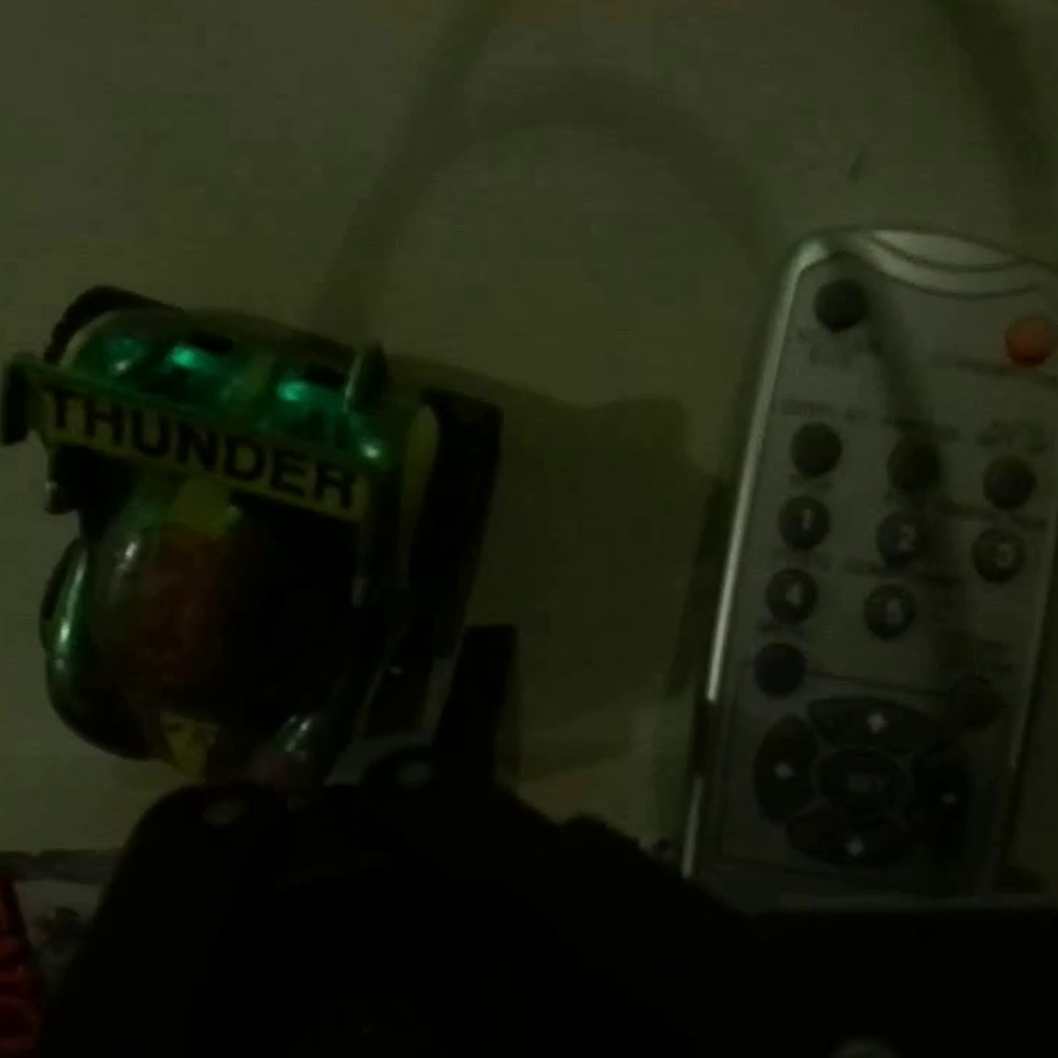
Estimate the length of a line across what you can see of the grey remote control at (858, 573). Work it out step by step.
True size ≈ 4.6 cm
Opposite edges: (727, 553), (1047, 602)
Apparent size = √((1047 - 727)² + (602 - 553)²) = 324 px
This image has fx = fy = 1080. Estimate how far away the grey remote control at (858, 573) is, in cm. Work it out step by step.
Distance = focal length × true size / apparent size = 1080 × 4.6 / 324 = 15.3 cm
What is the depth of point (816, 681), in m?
0.15
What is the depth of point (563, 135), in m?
0.16
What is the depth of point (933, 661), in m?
0.15
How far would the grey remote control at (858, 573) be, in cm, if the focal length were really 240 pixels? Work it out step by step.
Distance = focal length × true size / apparent size = 240 × 4.6 / 324 = 3.4 cm
